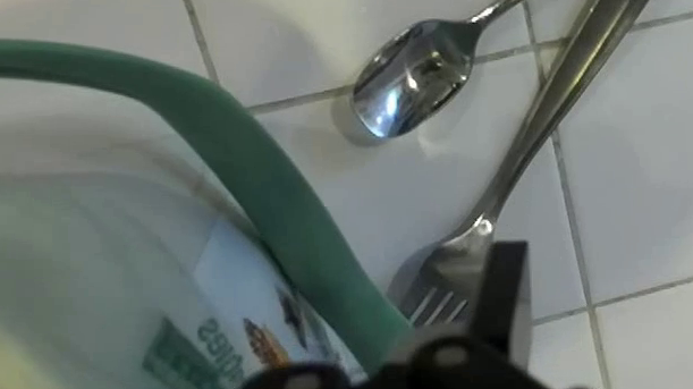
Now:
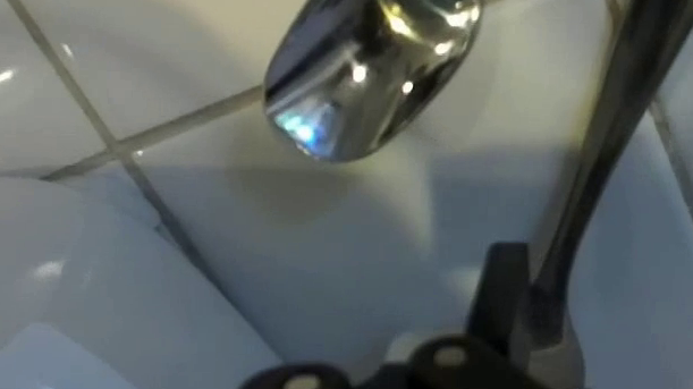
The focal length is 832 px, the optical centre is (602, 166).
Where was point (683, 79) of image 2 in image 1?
[572, 119]
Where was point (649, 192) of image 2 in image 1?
[544, 180]
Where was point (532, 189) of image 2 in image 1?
[479, 171]
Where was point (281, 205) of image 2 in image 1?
[326, 163]
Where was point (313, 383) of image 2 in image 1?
on the gripper
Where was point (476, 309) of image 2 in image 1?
on the gripper
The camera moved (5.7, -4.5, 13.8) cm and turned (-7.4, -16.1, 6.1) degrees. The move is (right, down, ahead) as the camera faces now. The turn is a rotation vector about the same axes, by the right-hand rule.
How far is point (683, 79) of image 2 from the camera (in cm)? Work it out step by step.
Same point in image 1: (572, 119)
Lens distortion: small
With the camera's turn undone = (572, 119) rotated by (7.4, 16.1, -6.1) degrees = (800, -3)
Shift in x = 800 - 683 = 117 px
Pixels from centre = 800 - 602 = 198 px
Depth = (focal length × move right - pixels from centre × move ahead) / shift = (832 × 5.7 - 198 × 13.8) / 117 = (4742.4 - 2732.4) / 117 = 2010 / 117 = 17.2 cm
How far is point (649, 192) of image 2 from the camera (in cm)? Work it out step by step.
Same point in image 1: (544, 180)
Lens distortion: small
With the camera's turn undone = (544, 180) rotated by (7.4, 16.1, -6.1) degrees = (777, 64)
Shift in x = 777 - 649 = 128 px
Pixels from centre = 777 - 602 = 175 px
Depth = (focal length × move right - pixels from centre × move ahead) / shift = (832 × 5.7 - 175 × 13.8) / 128 = (4742.4 - 2415) / 128 = 2327.4 / 128 = 18.2 cm
